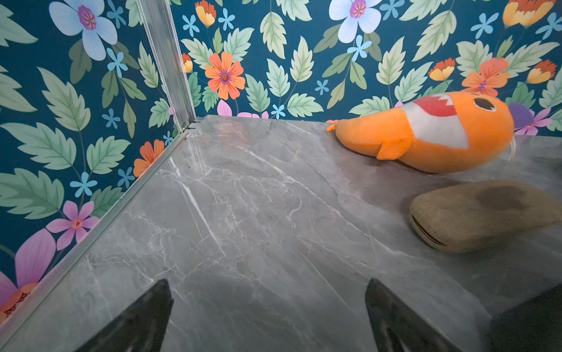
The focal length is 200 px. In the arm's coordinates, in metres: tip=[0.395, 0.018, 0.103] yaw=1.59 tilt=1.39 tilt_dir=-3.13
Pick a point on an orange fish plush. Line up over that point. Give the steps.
Orange fish plush: at (445, 132)
Going straight down, the gripper lands at: (272, 350)
Gap right in the picture ≈ 0.211 m
Gap up in the picture ≈ 0.173 m
Picture right, in the arm's axes = (cos(yaw), sin(yaw)) = (cos(1.59), sin(1.59)) = (-0.019, 1.000)
Picture up, in the arm's axes = (-sin(yaw), cos(yaw)) = (-1.000, -0.019)
Move = gap right · picture right + gap up · picture up = 0.211 · (-0.019, 1.000) + 0.173 · (-1.000, -0.019) = (-0.177, 0.208) m
Goal = tip + move = (0.395, 0.018) + (-0.177, 0.208) = (0.218, 0.226) m
Length of the move = √((-0.177)² + 0.208²) = 0.273 m
Lined up already (within 0.02 m)? 0.273 ≥ 0.02, so no
